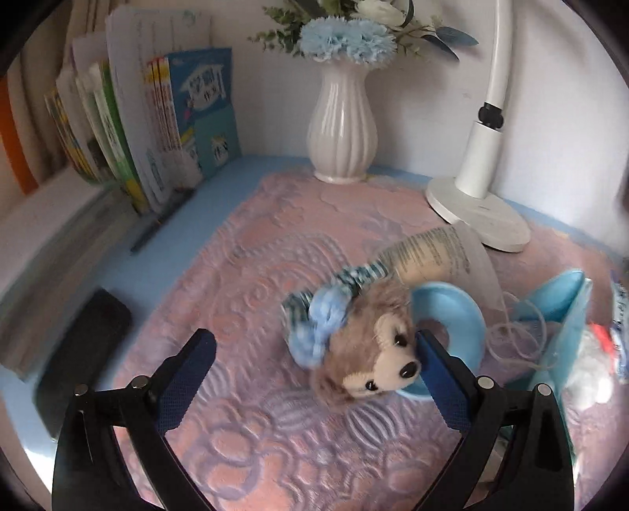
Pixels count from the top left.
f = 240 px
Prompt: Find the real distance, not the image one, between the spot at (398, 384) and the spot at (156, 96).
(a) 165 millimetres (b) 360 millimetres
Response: b

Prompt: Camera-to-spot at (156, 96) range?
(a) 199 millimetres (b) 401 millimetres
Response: a

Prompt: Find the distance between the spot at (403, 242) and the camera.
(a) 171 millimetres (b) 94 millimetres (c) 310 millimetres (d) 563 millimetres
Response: a

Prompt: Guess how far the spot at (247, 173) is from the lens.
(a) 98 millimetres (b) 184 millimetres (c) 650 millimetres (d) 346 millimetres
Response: d

